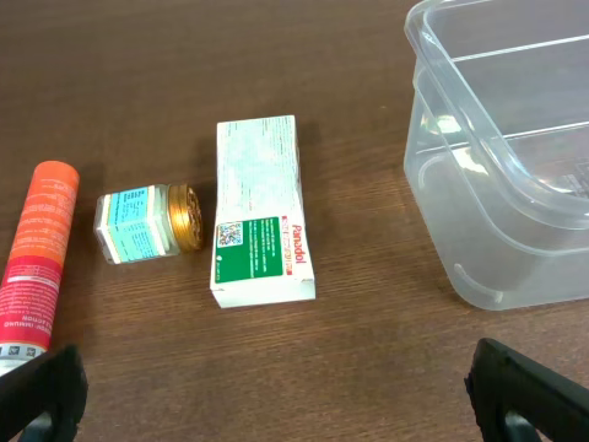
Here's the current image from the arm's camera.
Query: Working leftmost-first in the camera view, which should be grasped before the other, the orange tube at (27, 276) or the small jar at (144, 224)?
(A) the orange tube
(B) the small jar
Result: A
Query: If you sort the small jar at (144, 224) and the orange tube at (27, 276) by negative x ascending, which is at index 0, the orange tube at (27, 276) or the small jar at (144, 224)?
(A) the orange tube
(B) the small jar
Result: B
